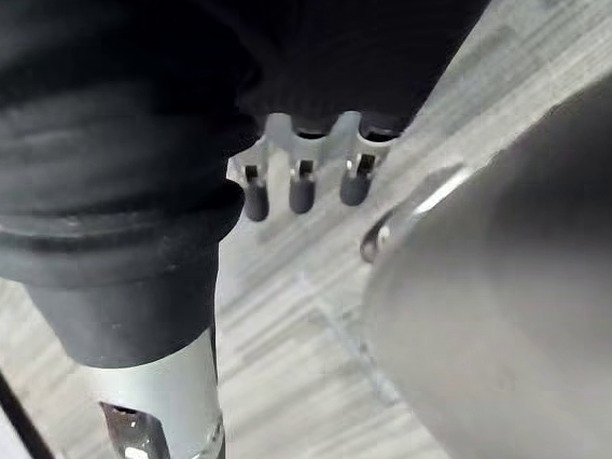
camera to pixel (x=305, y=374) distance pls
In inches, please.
27 inches
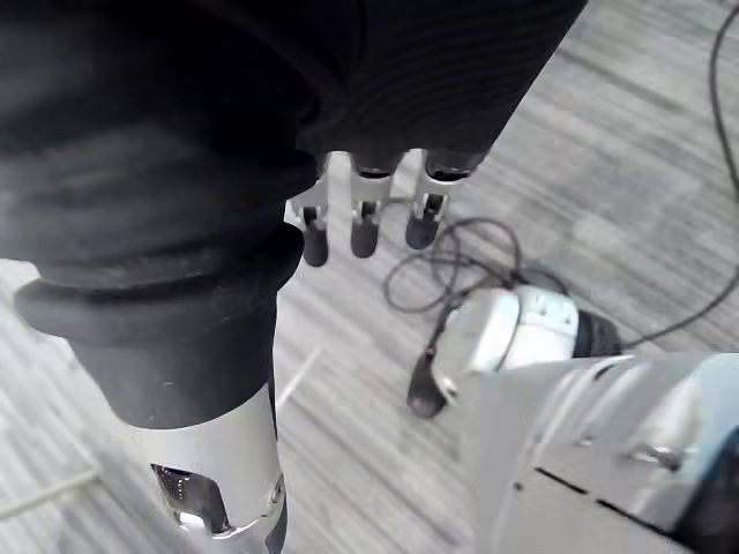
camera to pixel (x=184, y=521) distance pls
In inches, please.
3 inches
